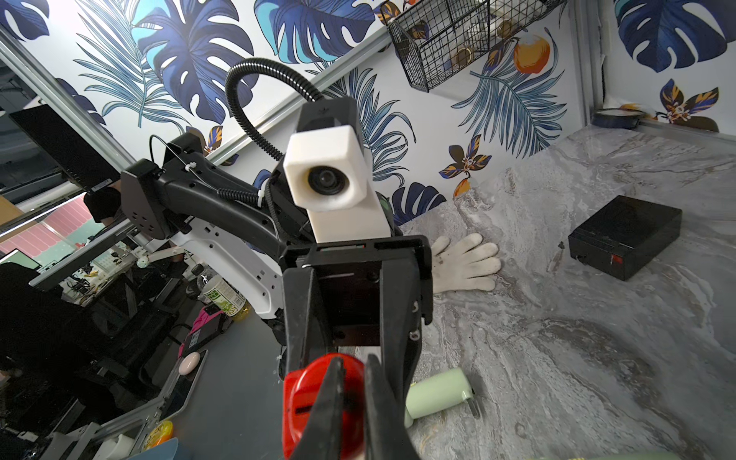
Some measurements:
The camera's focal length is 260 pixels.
what is distance of point (x=280, y=57) to the camera
Reply in plain English.

Point (x=280, y=57) is at a depth of 54.9 cm.

Determine whether point (x=102, y=137) or point (x=228, y=197) is closer to the camera. Reply in plain English.

Point (x=102, y=137) and point (x=228, y=197) differ in depth, and the closer of them is point (x=228, y=197).

From the camera's point of view, is point (x=449, y=131) or point (x=240, y=220) farther away? Reply in plain English.

Looking at point (x=240, y=220) and point (x=449, y=131), the one further back is point (x=449, y=131).

Estimate the distance between the camera and point (x=97, y=438). Reply in plain English.

From the lens, point (x=97, y=438) is about 69.6 cm away.

how far is it point (x=240, y=220) to point (x=280, y=57)
Reply in plain English.

A string stretched from point (x=240, y=220) to point (x=280, y=57) would measure 41.5 cm.

please estimate depth for point (x=131, y=82)
Reply in plain English.

The range from the camera to point (x=131, y=82) is 55.6 cm.

